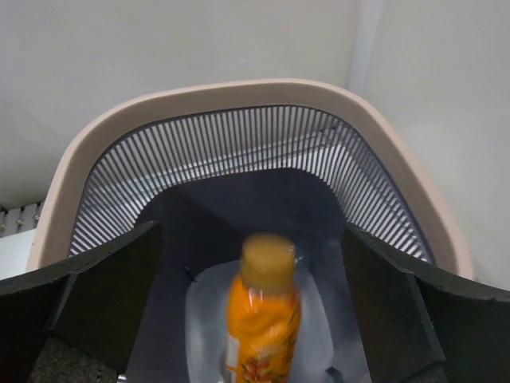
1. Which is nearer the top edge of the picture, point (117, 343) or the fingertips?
The fingertips
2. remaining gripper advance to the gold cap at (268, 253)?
2.0 in
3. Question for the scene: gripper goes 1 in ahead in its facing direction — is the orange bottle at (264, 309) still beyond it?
No
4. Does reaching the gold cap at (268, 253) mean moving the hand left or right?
Right
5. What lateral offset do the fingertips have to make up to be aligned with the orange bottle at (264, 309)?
Right by 0.3 in
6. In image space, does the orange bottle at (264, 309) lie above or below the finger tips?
Below
